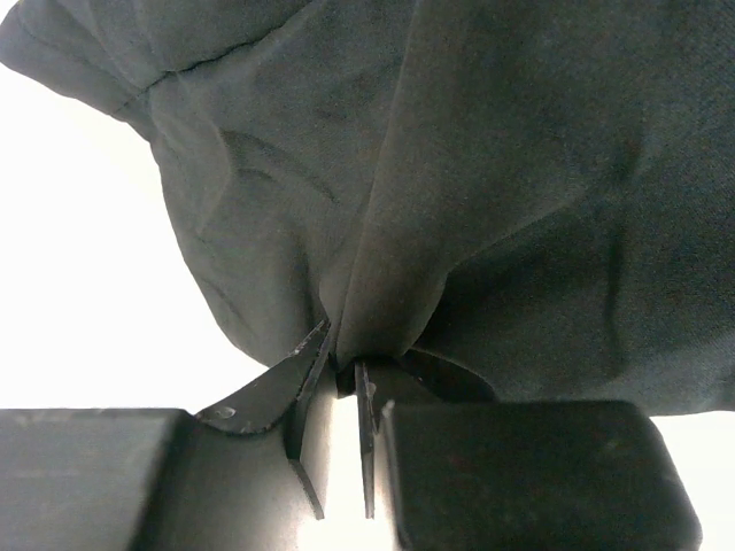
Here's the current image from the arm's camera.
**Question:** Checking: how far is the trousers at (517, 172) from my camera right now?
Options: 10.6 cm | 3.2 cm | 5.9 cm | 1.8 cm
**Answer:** 10.6 cm

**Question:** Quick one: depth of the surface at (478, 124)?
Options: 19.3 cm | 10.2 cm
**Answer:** 10.2 cm

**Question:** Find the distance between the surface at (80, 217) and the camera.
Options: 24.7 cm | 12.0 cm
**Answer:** 24.7 cm

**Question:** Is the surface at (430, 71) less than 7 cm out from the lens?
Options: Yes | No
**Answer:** No

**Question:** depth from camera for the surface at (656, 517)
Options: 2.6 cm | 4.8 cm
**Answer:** 2.6 cm

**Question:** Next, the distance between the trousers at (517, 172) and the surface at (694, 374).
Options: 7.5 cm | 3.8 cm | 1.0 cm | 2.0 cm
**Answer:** 7.5 cm

